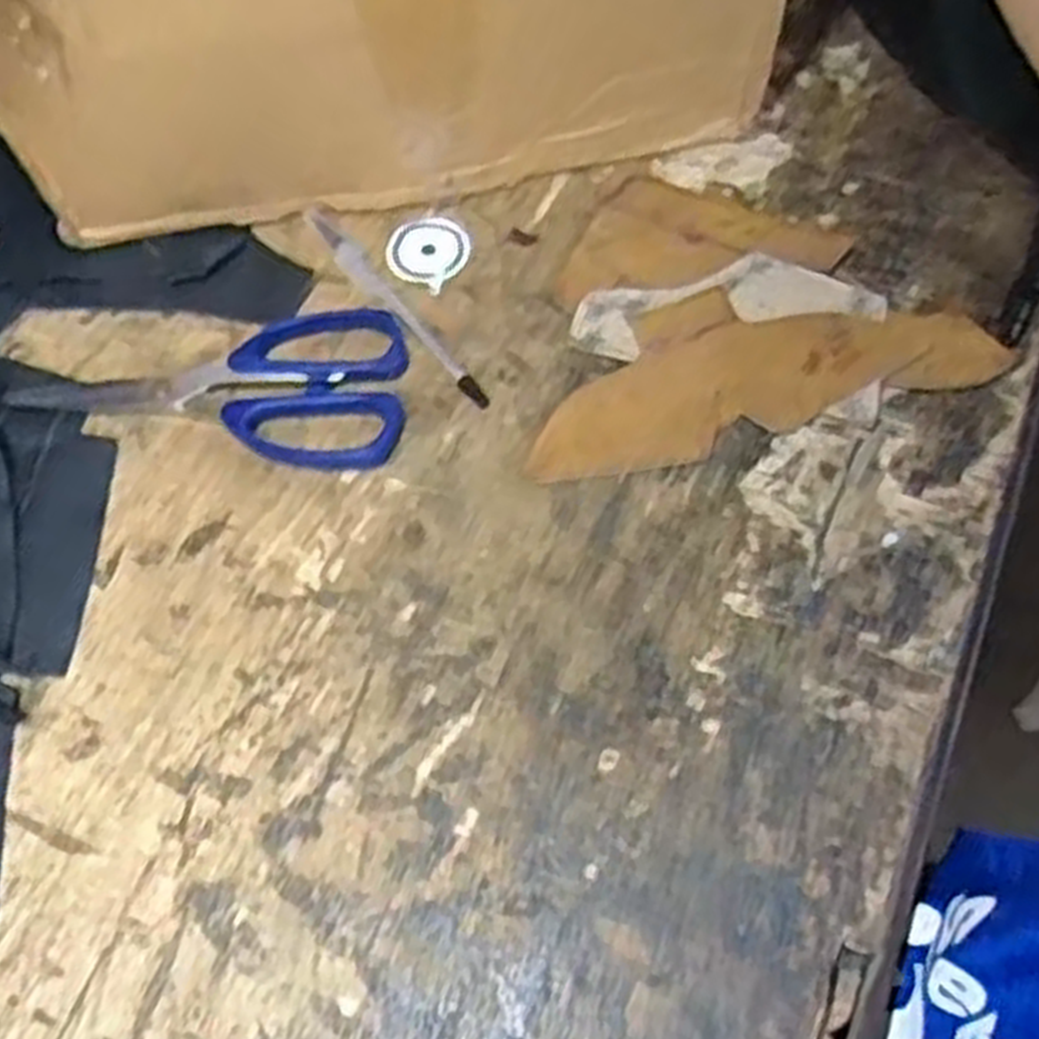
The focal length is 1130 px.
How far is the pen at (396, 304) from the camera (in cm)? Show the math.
Edges: (310, 210), (483, 410)
True size across the line of sight ≈ 12.3 cm
Apparent size = √((483 − 310)² + (410 − 210)²) = 264 px
Depth = focal length × true size ÷ apparent size = 1130 × 12.3 ÷ 264 = 52.6 cm
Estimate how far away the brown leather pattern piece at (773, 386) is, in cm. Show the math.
Edges: (531, 476), (1010, 348)
True size across the line of sight ≈ 22.0 cm
Apparent size = √((1010 − 531)² + (476 − 348)²) = 496 px
Depth = focal length × true size ÷ apparent size = 1130 × 22.0 ÷ 496 = 50.1 cm
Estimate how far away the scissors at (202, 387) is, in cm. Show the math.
Edges: (4, 399), (400, 399)
True size across the line of sight ≈ 18.1 cm
Apparent size = 400 − 4 = 396 px
Depth = focal length × true size ÷ apparent size = 1130 × 18.1 ÷ 396 = 51.6 cm
